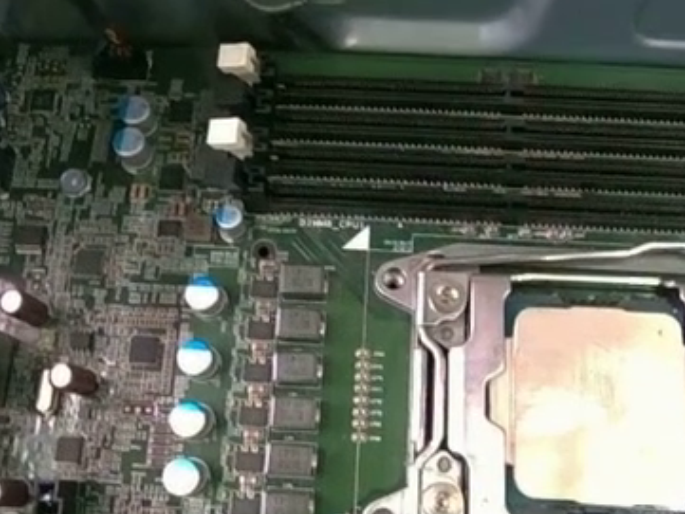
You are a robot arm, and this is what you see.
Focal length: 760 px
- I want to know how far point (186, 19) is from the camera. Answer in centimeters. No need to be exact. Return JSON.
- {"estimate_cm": 19}
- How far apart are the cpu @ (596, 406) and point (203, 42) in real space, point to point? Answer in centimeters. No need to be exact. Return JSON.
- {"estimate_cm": 14}
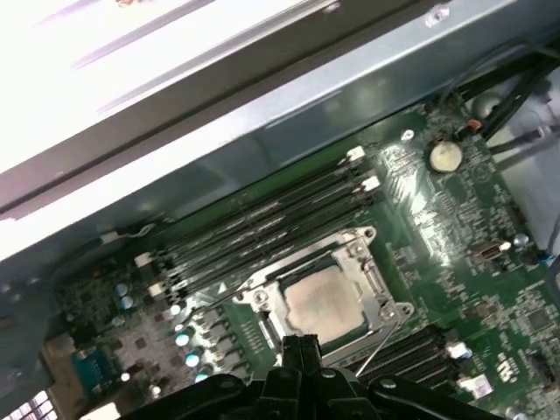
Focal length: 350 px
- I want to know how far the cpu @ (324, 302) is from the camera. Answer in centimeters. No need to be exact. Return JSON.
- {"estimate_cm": 22}
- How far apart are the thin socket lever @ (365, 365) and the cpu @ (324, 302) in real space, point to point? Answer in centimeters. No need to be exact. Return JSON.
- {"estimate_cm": 5}
